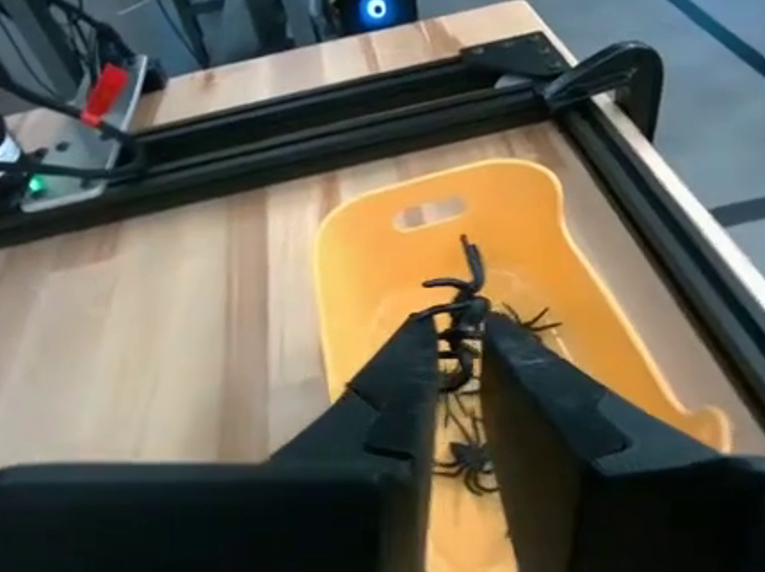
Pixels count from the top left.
What is the depth gap between the gripper fingertips and the black frame rail located at (506, 86), along the approach direction only? [inches] Roughly is fine. Just the number.
11
What is the depth gap between the gripper fingertips and the orange bin located at (390, 233), along the approach direction only? [inches] Roughly is fine. Just the number.
6
Say whether the arm needs to shift left or right to align with the orange bin located at (390, 233).
left
side-to-side offset of the black frame rail located at (506, 86) from fingertips
[inches] Roughly is fine. Just the number. Count left as positive.
-2
how about the black frame rail located at (506, 86), up or down from the gripper's centerline in the gripper cam?
up
